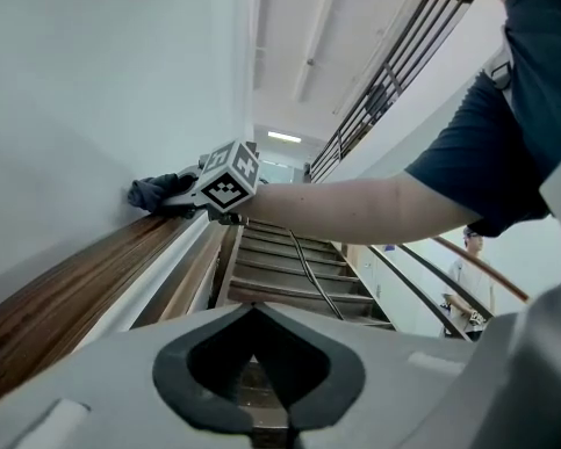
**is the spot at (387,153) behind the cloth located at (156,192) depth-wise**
Yes

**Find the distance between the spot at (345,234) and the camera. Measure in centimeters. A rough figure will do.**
About 27 centimeters

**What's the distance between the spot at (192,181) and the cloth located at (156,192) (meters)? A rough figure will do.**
About 0.07 meters

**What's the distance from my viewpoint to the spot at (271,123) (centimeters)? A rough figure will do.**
About 465 centimeters

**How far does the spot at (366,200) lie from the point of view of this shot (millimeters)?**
About 252 millimeters

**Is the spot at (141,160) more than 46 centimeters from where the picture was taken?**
No

